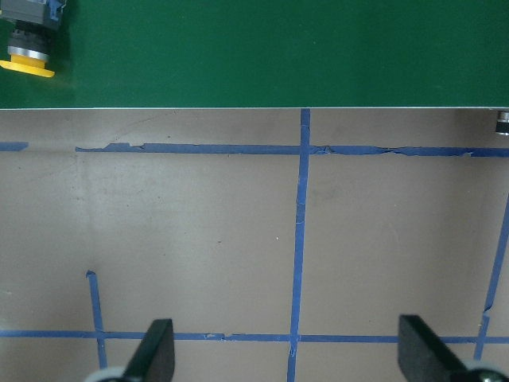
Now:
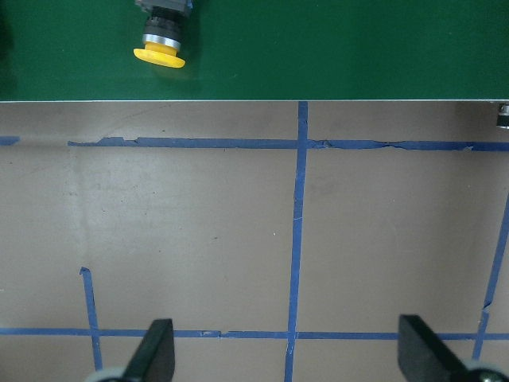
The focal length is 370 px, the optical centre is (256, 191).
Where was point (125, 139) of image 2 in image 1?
[131, 145]
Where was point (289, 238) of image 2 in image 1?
[291, 242]
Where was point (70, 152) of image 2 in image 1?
[77, 157]
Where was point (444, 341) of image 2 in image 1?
[446, 344]
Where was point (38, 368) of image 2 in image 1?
[44, 370]
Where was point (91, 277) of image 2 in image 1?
[97, 280]
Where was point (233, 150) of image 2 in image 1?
[237, 155]
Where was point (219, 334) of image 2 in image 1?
[223, 337]
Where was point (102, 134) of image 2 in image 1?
[109, 140]
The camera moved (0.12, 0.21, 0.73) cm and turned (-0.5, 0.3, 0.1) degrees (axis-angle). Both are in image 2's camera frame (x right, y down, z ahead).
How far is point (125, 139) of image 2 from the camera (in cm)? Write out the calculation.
Match in image 1: (131, 145)
Lens distortion: small
Corrected for the turn = (131, 145) rotated by (0.5, -0.3, -0.1) degrees = (129, 142)
Shift in x = 129 − 125 = 4 px, too small to triangulate
Depth ≈ 39.1 cm
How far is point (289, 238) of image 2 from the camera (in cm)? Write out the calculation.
Match in image 1: (291, 242)
Lens distortion: small
Corrected for the turn = (291, 242) rotated by (0.5, -0.3, -0.1) degrees = (289, 239)
Shift in y = 239 − 238 = 1 px, too small to triangulate
Depth ≈ 42.3 cm
